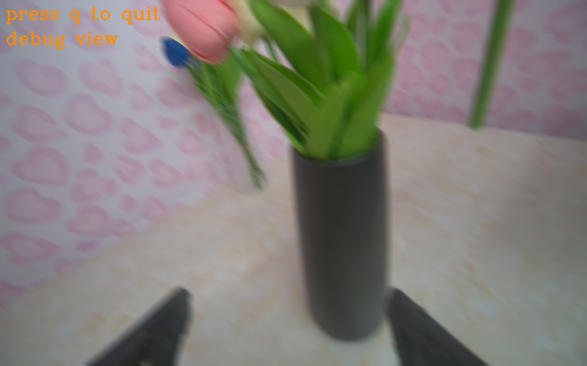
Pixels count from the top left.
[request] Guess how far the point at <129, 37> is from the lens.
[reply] 40.2 cm.
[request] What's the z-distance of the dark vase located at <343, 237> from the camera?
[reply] 15.3 cm.
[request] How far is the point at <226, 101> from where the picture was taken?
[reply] 42.2 cm.
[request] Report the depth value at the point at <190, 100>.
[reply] 49.4 cm.
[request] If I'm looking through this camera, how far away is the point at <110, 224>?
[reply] 48.0 cm.
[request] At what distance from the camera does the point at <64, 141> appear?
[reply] 39.5 cm.
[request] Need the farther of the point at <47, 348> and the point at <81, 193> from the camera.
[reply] The point at <81, 193>.
